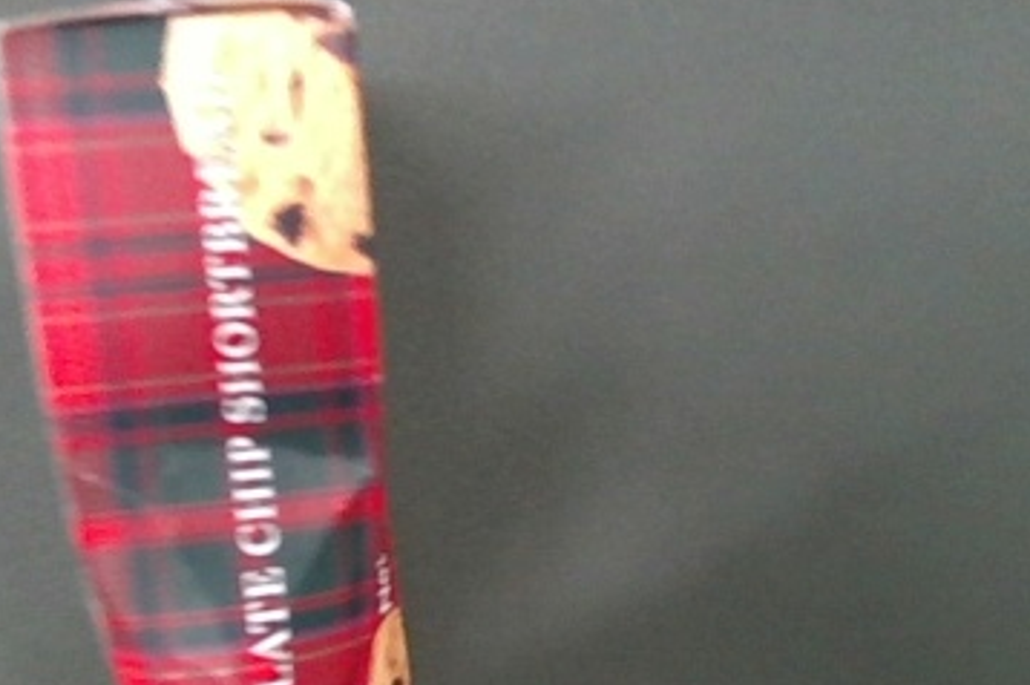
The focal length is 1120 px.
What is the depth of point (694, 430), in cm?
23.6
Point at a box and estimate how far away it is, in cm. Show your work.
Location: (228, 502)
Edge pixels: (90, 592), (393, 556)
Size in the image = √((393 − 90)² + (592 − 556)²) = 305 px
Real size ≈ 3.6 cm
Depth = focal length × real size ÷ size in the image = 1120 × 3.6 ÷ 305 = 13.2 cm
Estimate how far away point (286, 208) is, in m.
0.12
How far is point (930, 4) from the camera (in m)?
0.23
